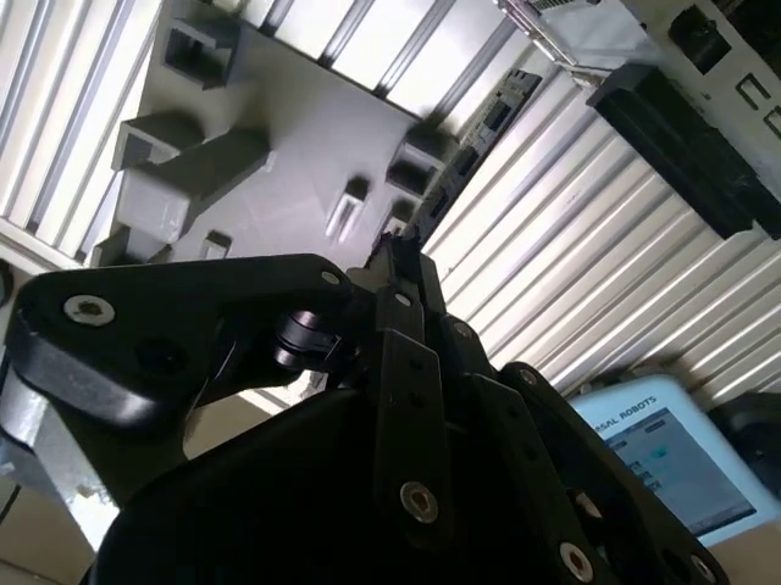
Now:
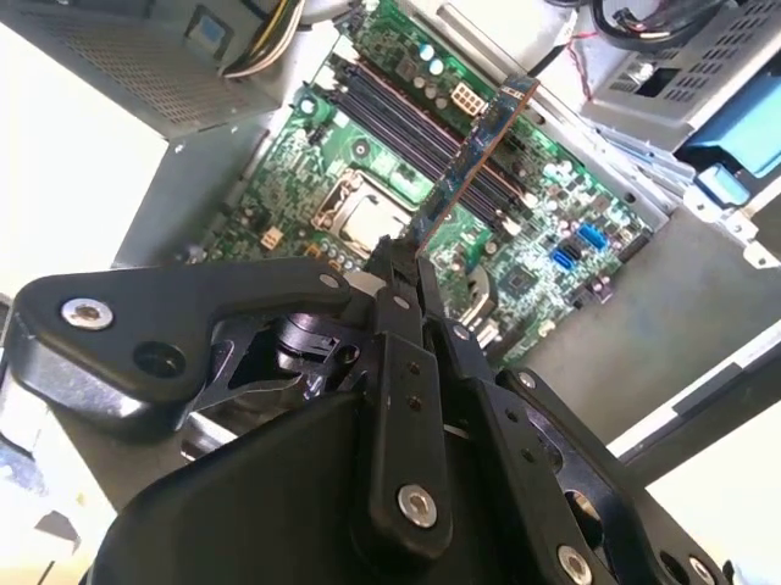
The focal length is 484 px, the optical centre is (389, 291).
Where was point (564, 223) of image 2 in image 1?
out of view
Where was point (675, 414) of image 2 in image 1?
out of view
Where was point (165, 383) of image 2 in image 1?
on the gripper
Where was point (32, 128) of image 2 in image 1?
out of view
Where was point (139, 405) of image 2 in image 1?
on the gripper
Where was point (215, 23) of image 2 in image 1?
out of view
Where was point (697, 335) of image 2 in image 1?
out of view
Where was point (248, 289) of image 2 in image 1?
on the gripper
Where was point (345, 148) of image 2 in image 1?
out of view
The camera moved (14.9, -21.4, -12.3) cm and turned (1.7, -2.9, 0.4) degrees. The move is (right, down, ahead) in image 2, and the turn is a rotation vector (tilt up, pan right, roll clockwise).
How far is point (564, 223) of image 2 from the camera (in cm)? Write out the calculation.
Match in image 1: out of view, so can't triangulate
Estimated depth ≈ 33.3 cm
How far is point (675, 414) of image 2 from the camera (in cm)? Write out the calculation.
Match in image 1: out of view, so can't triangulate
Estimated depth ≈ 21.2 cm
